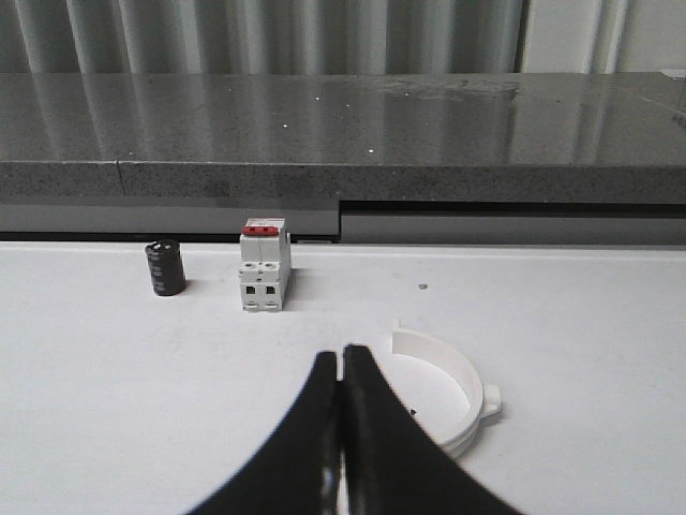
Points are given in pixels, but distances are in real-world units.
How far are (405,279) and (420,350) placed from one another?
122 millimetres

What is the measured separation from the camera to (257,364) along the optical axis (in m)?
0.410

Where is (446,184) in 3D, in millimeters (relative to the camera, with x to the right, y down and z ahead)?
(110, -63, 545)

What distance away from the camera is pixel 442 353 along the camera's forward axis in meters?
0.399

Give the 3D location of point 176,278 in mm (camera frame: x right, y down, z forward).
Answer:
(-153, 31, 497)

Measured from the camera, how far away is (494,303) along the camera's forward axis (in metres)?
0.483

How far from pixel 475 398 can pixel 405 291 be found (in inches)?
6.56

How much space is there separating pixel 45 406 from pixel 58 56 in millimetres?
921

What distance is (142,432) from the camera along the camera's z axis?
349 mm

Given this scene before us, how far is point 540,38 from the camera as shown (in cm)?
100.0

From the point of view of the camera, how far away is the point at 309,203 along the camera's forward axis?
57.8 centimetres

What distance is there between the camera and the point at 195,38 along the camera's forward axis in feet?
3.329

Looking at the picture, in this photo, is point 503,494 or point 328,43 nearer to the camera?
point 503,494

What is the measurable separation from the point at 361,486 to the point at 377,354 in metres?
0.351

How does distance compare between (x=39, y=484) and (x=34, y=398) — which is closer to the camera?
(x=39, y=484)

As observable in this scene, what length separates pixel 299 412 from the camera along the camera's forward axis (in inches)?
3.39

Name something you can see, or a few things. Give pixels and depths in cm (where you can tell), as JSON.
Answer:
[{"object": "grey stone ledge", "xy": [343, 129]}, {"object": "black cylinder", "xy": [164, 267], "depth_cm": 48.4}, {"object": "white breaker", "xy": [265, 271], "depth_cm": 46.0}]

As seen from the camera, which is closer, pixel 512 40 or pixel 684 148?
pixel 684 148
